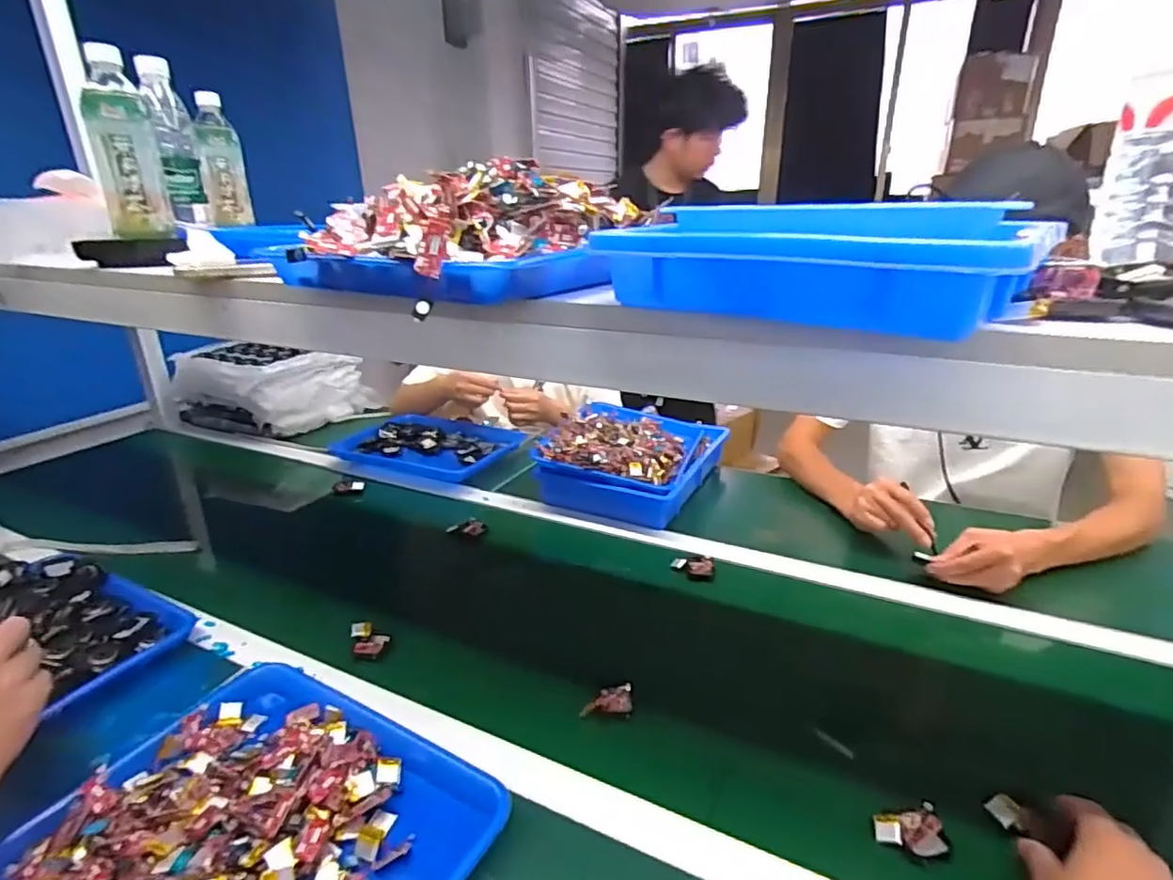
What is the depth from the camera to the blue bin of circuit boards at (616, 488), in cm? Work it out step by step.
Opposite edges: (536, 441), (709, 476)
True size across the line of sight ≈ 31.1 cm
Apparent size = √((709 − 536)² + (476 − 441)²) = 177 px
Focal length ≈ 600 px
Distance from the camera = focal length × true size / apparent size = 600 × 31.1 / 177 = 105.4 cm
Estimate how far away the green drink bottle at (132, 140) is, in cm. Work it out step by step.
Opposite edges: (96, 41), (147, 239)
True size across the line of sight ≈ 22.0 cm
Apparent size = √((147 − 96)² + (239 − 41)²) = 204 px
Distance from the camera = focal length × true size / apparent size = 600 × 22.0 / 204 = 64.7 cm
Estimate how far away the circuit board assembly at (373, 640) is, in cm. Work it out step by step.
Opposite edges: (350, 637), (391, 637)
True size across the line of sight ≈ 4.9 cm
Apparent size = 391 − 350 = 41 px
Distance from the camera = focal length × true size / apparent size = 600 × 4.9 / 41 = 71.7 cm
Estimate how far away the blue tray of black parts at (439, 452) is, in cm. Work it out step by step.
Opposite edges: (331, 452), (523, 435)
True size across the line of sight ≈ 38.0 cm
Apparent size = √((523 − 331)² + (452 − 435)²) = 193 px
Distance from the camera = focal length × true size / apparent size = 600 × 38.0 / 193 = 118.1 cm
